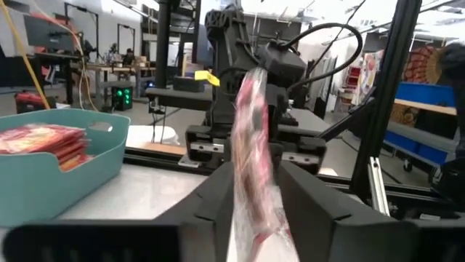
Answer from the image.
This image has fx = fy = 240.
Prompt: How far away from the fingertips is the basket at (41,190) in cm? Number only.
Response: 35.4

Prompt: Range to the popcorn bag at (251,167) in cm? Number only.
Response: 12.4

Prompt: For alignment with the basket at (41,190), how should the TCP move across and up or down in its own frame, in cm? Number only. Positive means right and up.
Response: [-27.8, -12.8]

